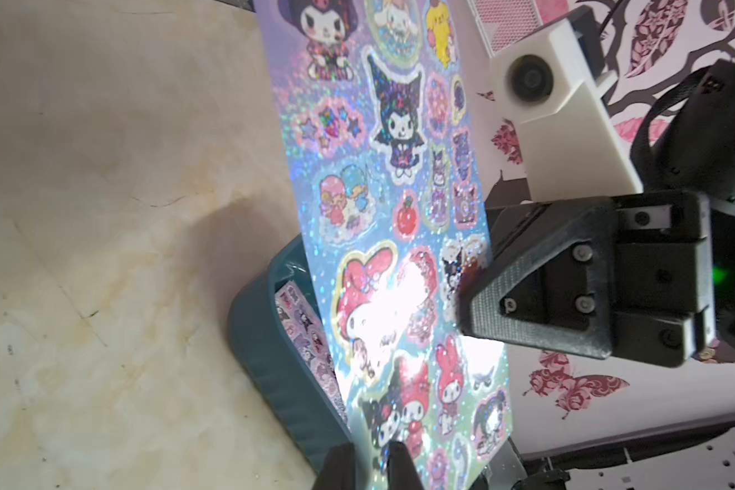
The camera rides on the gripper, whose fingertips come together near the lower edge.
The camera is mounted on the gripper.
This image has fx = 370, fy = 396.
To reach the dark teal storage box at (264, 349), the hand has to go left.
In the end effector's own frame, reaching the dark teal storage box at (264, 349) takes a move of 73 mm to the left, 97 mm down and 156 mm forward.
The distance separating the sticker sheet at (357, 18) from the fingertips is 108 mm.
